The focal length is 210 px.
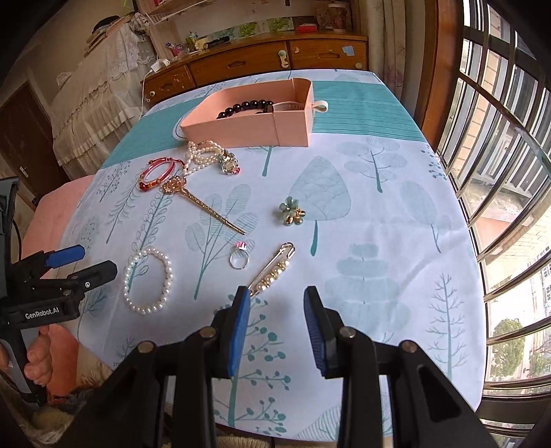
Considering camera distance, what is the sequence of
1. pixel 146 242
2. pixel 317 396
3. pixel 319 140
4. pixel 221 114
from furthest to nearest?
pixel 221 114 → pixel 319 140 → pixel 146 242 → pixel 317 396

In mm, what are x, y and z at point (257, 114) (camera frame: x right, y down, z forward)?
(-21, -138, 208)

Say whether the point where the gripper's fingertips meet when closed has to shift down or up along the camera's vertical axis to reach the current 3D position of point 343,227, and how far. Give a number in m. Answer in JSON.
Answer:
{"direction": "up", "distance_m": 0.045}

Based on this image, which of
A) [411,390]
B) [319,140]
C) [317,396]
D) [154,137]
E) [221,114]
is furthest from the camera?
[154,137]

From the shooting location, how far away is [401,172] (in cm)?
19.2

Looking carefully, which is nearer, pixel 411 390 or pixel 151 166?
pixel 411 390

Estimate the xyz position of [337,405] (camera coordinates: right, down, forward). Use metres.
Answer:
(0.041, 0.113, 0.104)

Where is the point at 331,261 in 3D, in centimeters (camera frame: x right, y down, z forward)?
(4.3, 1.8, 15.9)

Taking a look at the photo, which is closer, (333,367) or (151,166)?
(333,367)

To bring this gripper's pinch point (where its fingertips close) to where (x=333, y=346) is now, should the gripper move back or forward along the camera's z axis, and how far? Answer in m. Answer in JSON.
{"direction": "back", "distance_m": 0.061}

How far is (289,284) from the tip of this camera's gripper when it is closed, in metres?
0.028

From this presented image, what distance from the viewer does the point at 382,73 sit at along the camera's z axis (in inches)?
24.31

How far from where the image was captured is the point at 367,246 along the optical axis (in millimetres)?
159

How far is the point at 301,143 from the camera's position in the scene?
23.0 centimetres

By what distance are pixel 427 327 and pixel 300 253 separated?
0.391 ft

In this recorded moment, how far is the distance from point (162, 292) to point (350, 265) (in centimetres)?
16.6

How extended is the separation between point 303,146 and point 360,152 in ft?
0.221

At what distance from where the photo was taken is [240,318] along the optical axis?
0.087 m

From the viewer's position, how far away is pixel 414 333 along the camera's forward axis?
0.118 meters

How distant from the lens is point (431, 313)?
0.397 ft

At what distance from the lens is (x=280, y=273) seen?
0.160 metres

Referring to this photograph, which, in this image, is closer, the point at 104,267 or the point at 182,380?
the point at 182,380

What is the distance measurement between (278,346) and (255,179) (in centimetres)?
16.4

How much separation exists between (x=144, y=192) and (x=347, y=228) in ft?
0.880

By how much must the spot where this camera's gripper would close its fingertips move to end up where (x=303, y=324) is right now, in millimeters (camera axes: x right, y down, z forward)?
(18, 25, 10)

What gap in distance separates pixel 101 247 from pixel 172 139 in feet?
0.739

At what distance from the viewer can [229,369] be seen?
0.200 feet
